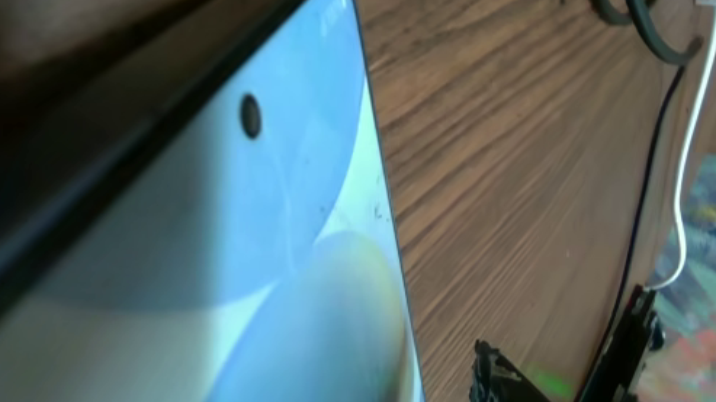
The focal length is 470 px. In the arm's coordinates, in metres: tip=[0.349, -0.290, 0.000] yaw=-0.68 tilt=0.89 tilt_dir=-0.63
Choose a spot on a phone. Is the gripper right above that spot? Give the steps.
Phone: at (214, 314)
Where the gripper would land: (341, 339)
Error right in the picture ≈ -0.034 m
Error up in the picture ≈ 0.033 m
Picture right, in the arm's axes = (cos(yaw), sin(yaw)) = (cos(-0.68), sin(-0.68)) = (0.778, -0.629)
Picture up, in the arm's axes = (-sin(yaw), cos(yaw)) = (0.629, 0.778)
Move = error right · picture right + error up · picture up = -0.034 · (0.778, -0.629) + 0.033 · (0.629, 0.778) = (-0.006, 0.047) m
New position = tip + move = (0.349, -0.290) + (-0.006, 0.047) = (0.343, -0.243) m
Length of the move = √((-0.006)² + 0.047²) = 0.047 m
Lined up (within 0.02 m)? 0.047 ≥ 0.02, so no
